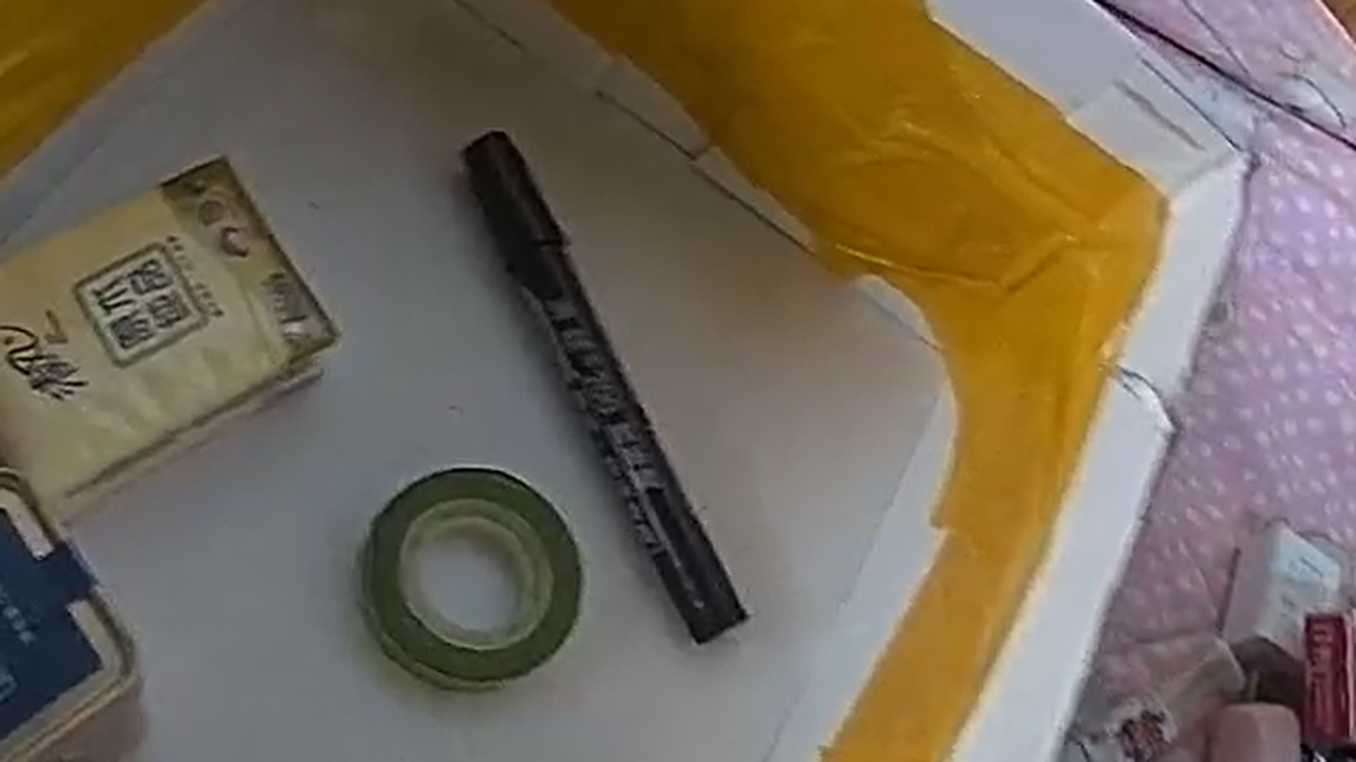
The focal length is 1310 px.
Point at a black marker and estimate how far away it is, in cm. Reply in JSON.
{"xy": [514, 205], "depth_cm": 30.7}
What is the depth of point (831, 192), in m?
0.339
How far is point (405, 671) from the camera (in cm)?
27.1
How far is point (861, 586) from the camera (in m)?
0.323
